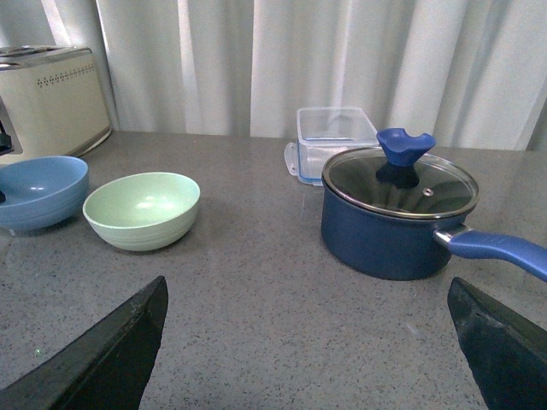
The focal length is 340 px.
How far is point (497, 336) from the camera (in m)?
0.080
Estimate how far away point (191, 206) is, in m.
0.387
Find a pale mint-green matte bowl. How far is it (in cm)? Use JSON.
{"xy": [141, 211], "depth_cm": 46.3}
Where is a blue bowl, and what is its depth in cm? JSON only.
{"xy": [44, 188], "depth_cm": 48.4}
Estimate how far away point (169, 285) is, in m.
0.363
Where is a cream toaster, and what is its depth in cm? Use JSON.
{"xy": [54, 114], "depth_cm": 58.0}
